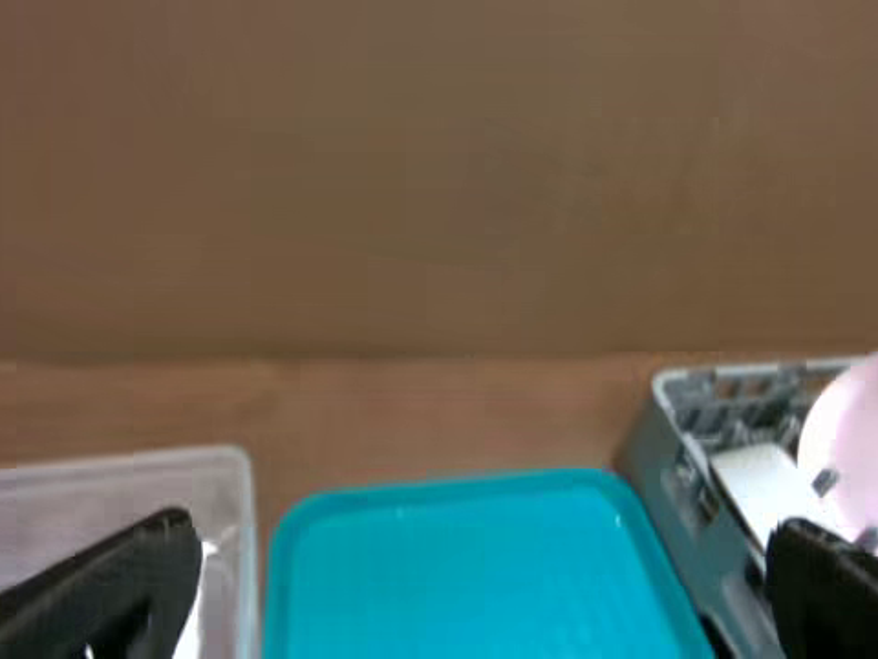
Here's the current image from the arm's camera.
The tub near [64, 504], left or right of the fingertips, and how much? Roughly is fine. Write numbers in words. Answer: left by eleven inches
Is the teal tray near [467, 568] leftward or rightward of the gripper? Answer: left
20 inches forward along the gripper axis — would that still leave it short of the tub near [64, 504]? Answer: no
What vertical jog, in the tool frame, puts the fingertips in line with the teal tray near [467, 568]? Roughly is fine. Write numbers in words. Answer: down by twelve inches
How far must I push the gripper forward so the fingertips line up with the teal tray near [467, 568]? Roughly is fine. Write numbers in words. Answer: ten inches
